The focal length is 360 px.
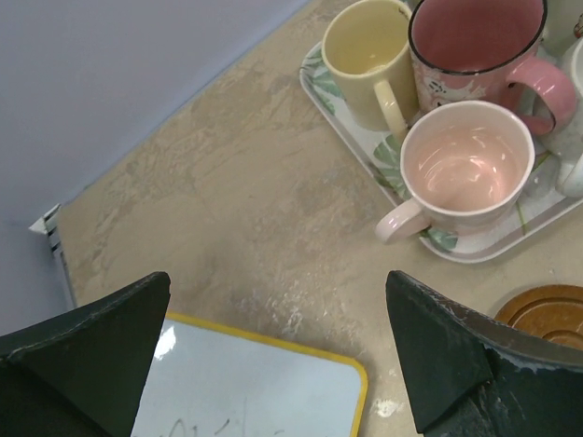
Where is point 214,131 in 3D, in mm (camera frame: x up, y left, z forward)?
(114, 102, 478)

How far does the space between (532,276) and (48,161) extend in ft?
1.94

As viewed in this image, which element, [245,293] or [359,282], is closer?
[359,282]

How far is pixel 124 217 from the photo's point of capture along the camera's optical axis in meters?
0.50

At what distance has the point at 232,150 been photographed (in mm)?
457

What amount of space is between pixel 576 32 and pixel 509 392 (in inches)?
13.98

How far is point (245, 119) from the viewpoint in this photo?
0.46 meters

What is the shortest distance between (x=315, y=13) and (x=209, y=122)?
0.20 meters

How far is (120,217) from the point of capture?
499mm

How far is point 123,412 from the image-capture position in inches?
4.28

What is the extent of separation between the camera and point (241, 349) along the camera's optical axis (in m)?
0.29

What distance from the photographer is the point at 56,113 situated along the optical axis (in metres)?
0.46

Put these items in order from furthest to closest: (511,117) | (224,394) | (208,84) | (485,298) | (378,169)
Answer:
(208,84) → (378,169) → (485,298) → (224,394) → (511,117)

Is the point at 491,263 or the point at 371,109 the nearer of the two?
the point at 491,263

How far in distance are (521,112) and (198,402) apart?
0.34 m

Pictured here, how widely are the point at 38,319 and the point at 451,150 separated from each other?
1.797ft

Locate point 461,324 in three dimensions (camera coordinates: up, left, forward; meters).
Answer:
(-0.026, -0.042, 0.088)

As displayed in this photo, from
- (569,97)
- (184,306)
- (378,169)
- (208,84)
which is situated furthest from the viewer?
(208,84)

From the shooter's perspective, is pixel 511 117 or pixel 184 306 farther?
pixel 184 306

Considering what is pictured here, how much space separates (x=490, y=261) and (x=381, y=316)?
4.20 inches

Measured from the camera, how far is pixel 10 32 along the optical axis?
1.215ft

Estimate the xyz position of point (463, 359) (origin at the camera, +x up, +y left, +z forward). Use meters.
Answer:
(-0.032, -0.039, 0.081)

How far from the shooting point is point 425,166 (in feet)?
1.06
